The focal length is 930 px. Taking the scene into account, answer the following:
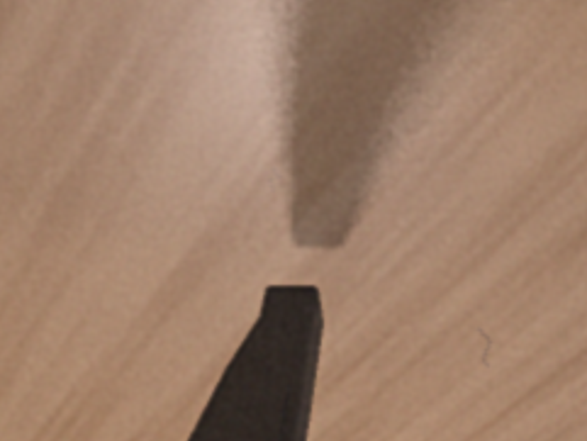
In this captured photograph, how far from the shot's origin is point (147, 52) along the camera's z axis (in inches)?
4.86

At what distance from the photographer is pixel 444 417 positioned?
0.17 meters

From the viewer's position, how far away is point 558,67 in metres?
0.11

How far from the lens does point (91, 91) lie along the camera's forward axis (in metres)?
0.13

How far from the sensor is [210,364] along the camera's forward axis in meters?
0.16

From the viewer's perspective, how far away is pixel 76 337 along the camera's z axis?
16.4cm
